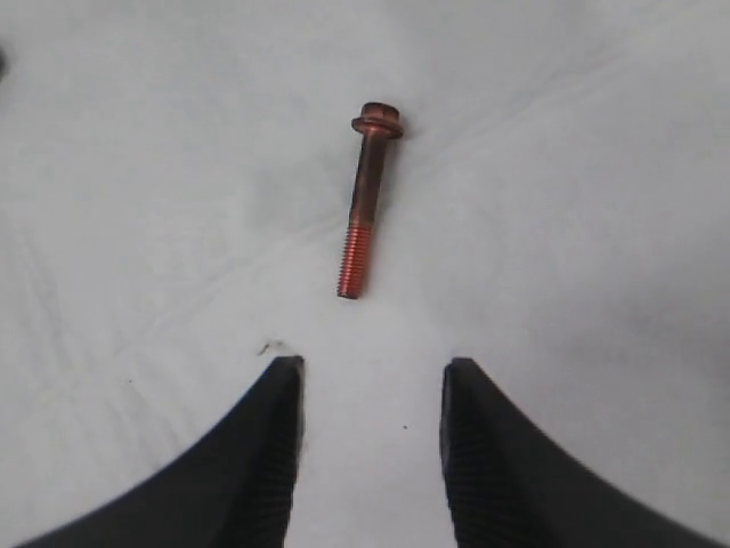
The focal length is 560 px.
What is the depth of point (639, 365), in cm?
21.0
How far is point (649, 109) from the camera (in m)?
0.227
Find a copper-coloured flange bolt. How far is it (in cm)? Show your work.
Position in the image: (365, 206)
Edge pixels: (363, 290), (379, 103)
Size in pixels = sqrt((379 - 363)^2 + (290 - 103)^2) = 188 px
True size ≈ 7.6 cm
Depth = focal length * true size / size in pixels = 560 * 7.6 / 188 = 22.6 cm
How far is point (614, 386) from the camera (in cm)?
20.9
